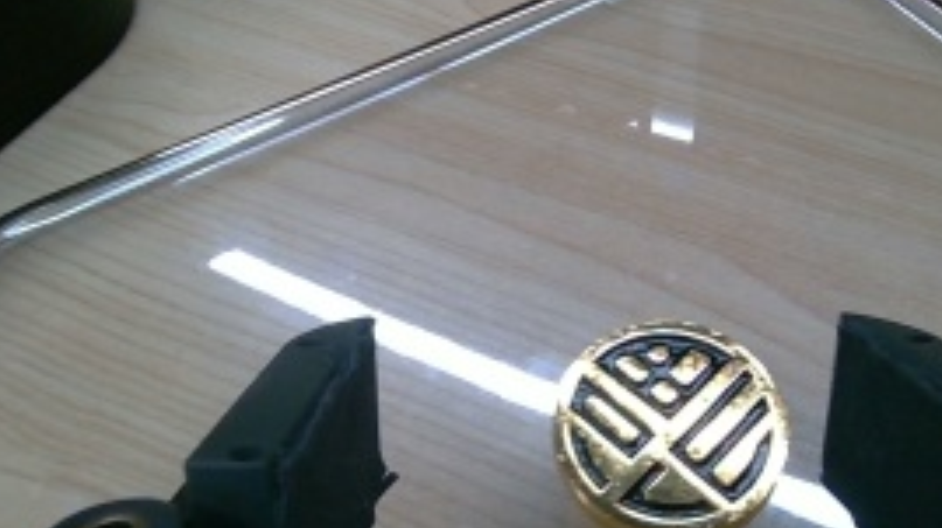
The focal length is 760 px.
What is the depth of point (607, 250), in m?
0.16
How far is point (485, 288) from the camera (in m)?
0.16
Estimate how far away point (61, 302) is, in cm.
16.5
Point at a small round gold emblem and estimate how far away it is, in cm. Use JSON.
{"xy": [670, 414], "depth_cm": 10.9}
